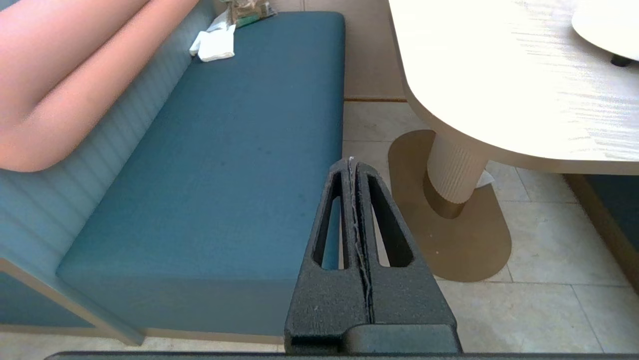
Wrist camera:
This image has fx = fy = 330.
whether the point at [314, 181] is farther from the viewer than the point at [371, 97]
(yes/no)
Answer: no
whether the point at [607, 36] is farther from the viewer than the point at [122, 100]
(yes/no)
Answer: no
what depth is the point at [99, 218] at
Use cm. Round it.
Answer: 61
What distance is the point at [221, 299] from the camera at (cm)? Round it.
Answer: 59
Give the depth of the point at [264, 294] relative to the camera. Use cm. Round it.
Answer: 57
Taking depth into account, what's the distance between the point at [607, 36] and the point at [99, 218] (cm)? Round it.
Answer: 87
